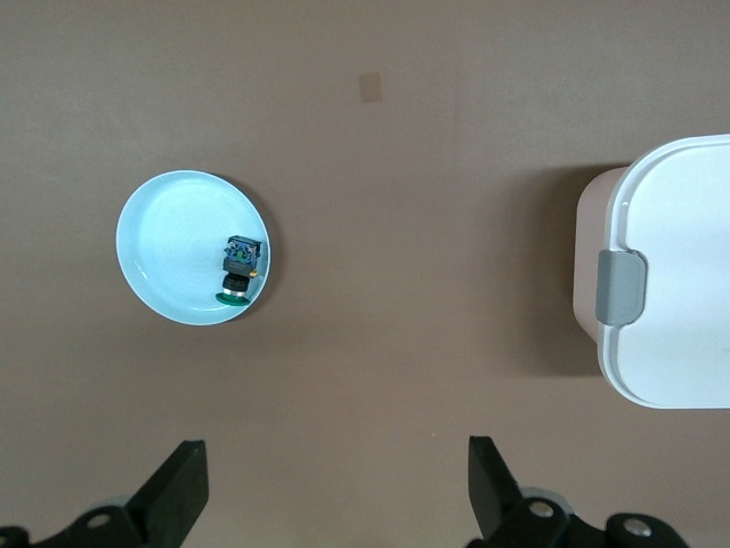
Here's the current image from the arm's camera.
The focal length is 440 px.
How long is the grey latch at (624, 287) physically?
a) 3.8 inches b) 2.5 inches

b

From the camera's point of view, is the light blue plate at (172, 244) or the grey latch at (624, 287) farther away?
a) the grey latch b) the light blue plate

b

